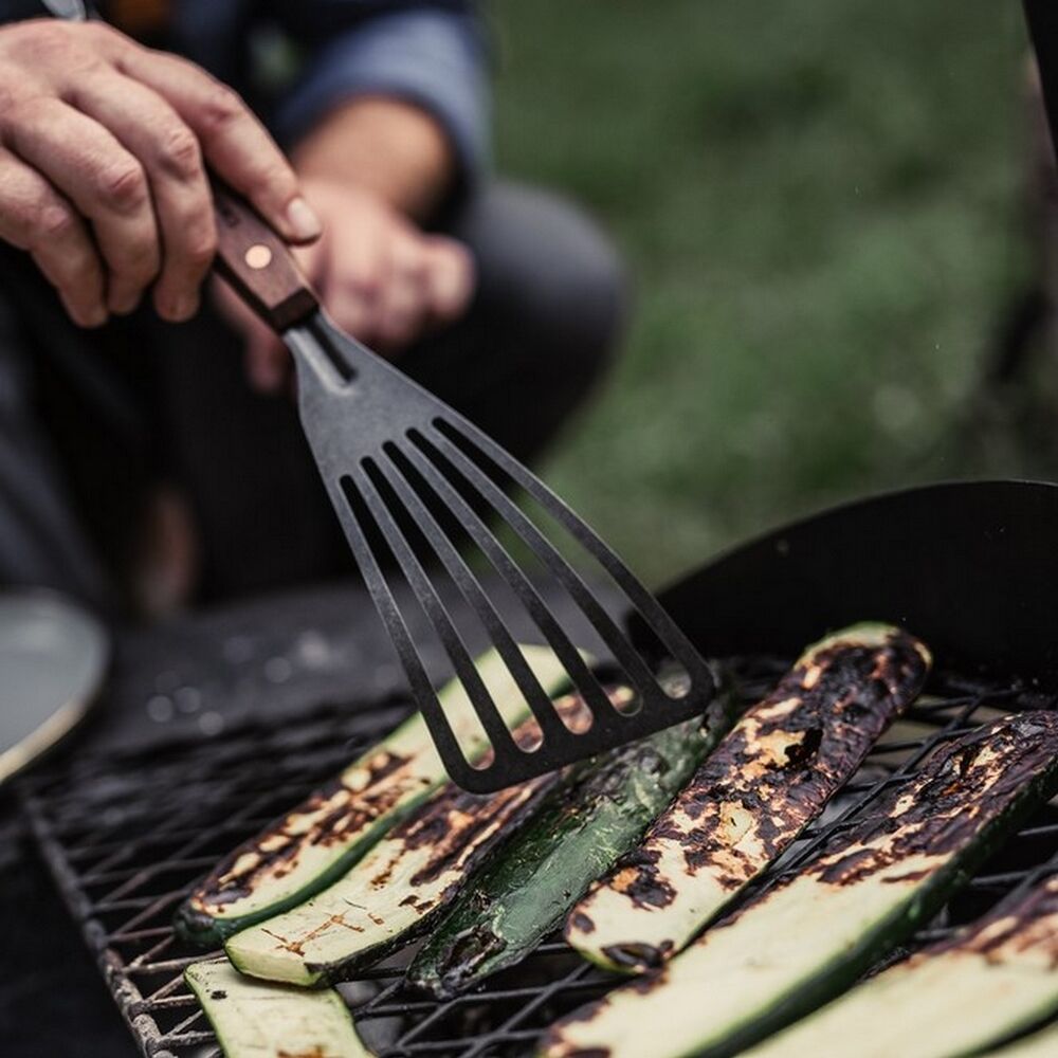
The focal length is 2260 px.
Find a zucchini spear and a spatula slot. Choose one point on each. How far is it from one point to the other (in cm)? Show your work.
Zucchini spear: pixel (350, 812), depth ≈ 71.2 cm
Spatula slot: pixel (507, 565), depth ≈ 66.4 cm
Offset in the image plane ≈ 9.3 cm
Depth offset = 71.2 - 66.4 = 4.8 cm
Straight-line distance = √(offset in the image plane² + depth offset²) = √(9.3² + 4.8²) = 10.5 cm
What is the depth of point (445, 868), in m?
0.666
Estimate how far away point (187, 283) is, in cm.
70.9
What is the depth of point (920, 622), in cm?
72.0
